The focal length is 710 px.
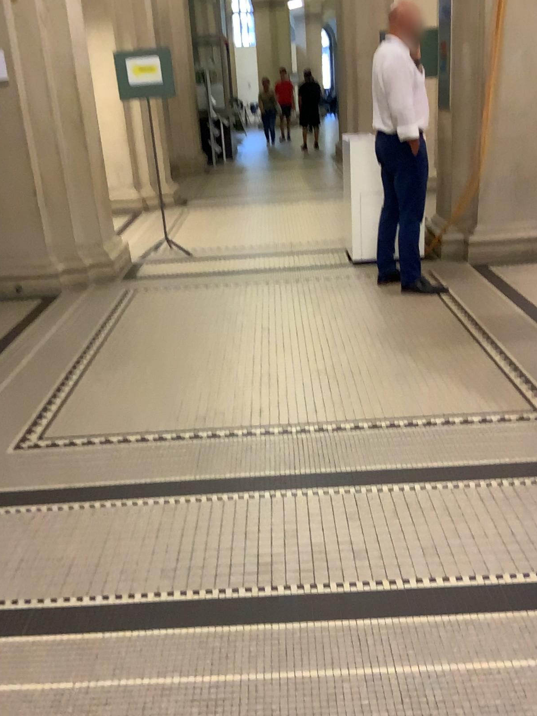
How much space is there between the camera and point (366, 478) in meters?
2.67

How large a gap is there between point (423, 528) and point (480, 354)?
1.55 metres

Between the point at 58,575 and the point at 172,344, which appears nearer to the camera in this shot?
the point at 58,575

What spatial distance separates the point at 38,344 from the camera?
431cm

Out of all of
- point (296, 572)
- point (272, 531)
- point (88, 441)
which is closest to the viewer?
point (296, 572)

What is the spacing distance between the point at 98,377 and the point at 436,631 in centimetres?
235

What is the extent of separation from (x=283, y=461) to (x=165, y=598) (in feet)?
2.81

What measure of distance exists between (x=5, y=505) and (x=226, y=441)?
90 cm

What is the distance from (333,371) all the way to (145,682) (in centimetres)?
204

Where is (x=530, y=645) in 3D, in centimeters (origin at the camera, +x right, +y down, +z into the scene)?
(68, 75, 187)

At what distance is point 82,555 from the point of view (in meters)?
2.36

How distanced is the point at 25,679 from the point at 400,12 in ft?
14.5

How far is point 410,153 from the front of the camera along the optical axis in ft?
15.7

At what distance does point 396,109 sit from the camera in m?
4.67

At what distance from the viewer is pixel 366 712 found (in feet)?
5.63

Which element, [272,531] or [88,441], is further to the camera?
[88,441]

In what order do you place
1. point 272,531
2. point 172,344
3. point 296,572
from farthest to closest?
point 172,344
point 272,531
point 296,572

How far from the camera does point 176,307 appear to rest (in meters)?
4.76

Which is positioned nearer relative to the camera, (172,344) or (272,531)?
(272,531)

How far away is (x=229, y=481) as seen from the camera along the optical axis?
2.72 m

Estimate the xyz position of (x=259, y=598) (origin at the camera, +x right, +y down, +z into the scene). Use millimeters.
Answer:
(-26, 703, 2097)

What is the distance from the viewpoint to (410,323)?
4.17 metres

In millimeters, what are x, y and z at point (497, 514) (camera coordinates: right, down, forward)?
(767, 526, 2405)
